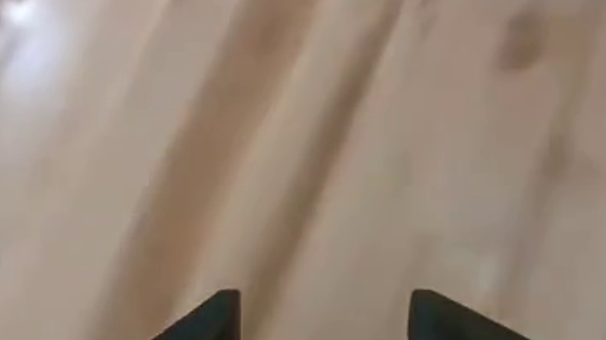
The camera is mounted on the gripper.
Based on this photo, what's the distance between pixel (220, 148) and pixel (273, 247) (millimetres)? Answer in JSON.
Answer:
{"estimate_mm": 64}
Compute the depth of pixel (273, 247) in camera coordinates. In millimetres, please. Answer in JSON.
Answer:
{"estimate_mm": 266}
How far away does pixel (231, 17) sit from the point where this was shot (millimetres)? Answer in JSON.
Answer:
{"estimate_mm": 326}
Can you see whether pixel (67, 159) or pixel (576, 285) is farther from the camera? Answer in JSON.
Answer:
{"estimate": "pixel (67, 159)"}
